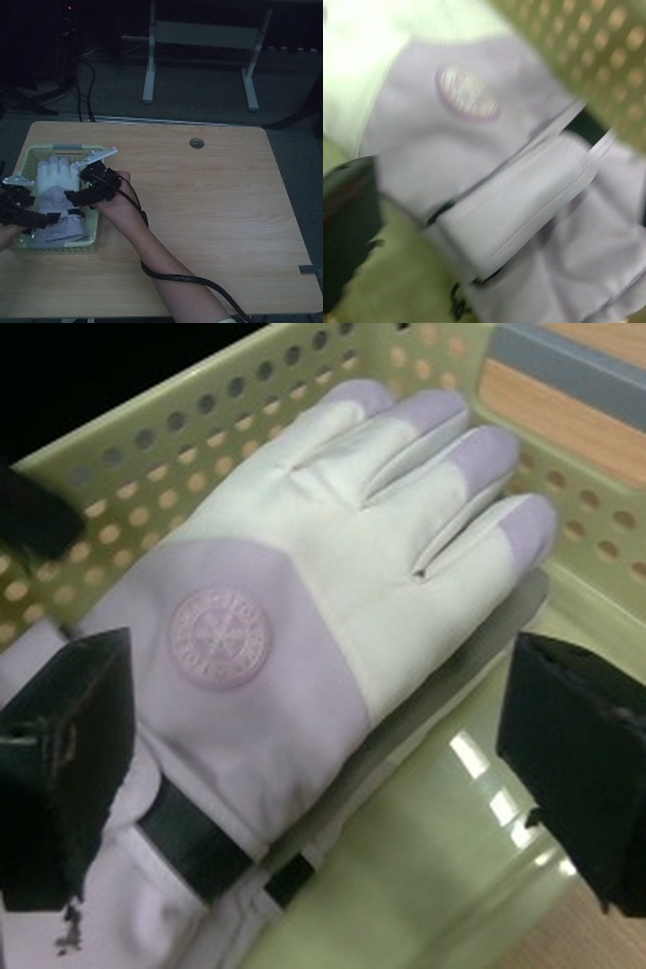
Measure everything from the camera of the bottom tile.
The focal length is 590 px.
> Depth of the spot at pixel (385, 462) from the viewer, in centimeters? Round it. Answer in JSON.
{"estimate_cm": 19}
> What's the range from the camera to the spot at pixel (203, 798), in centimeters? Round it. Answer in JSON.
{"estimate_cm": 14}
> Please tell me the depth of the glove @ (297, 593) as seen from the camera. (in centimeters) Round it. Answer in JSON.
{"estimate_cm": 17}
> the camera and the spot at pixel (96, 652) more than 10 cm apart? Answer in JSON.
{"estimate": false}
